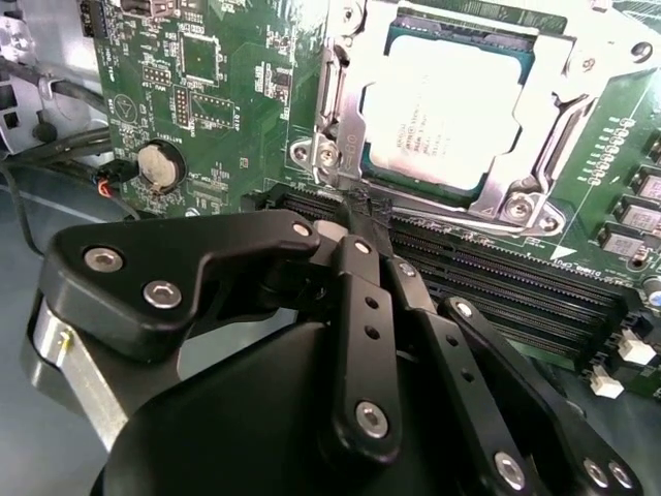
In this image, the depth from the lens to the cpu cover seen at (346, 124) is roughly 14.1 cm.
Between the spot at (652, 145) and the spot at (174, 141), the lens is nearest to the spot at (652, 145).
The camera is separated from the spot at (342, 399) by 6.4 cm.
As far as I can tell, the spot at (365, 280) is 10.2 cm from the camera.
